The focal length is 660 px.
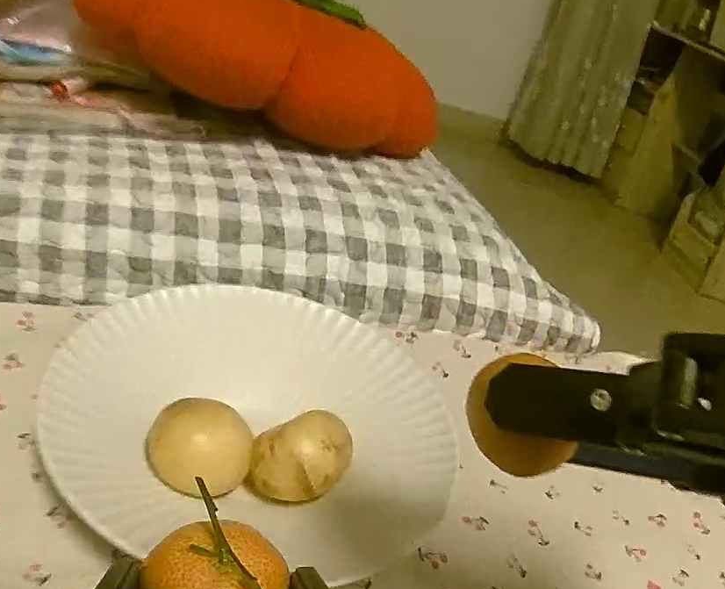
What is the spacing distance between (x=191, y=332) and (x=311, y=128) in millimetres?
240

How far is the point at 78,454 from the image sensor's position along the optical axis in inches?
10.41

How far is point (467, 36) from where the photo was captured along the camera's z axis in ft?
7.588

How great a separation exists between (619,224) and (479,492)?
205.5 centimetres

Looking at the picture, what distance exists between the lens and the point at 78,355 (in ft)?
1.028

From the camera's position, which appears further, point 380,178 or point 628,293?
point 628,293

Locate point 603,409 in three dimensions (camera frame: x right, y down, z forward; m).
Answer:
(0.051, 0.022, 0.130)

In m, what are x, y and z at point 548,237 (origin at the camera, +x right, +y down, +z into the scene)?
(0.551, -0.182, 1.885)

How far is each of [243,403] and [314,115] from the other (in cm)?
26.9

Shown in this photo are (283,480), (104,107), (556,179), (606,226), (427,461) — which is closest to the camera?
(283,480)

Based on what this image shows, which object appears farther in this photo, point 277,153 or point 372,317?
point 277,153

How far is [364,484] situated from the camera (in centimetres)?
31.9

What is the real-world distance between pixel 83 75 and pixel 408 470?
480 mm

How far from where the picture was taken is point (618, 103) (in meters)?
2.226

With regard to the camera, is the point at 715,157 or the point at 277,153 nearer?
the point at 277,153

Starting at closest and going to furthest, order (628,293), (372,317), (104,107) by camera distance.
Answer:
(372,317) < (104,107) < (628,293)

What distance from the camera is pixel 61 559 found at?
253 millimetres

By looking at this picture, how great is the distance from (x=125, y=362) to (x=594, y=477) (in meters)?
0.314

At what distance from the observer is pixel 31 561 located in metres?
0.247

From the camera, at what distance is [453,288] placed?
0.496 m

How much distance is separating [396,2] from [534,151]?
718mm

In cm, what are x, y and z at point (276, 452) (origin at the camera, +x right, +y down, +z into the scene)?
(-3.8, 7.2, 29.0)

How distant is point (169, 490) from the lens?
0.287 metres
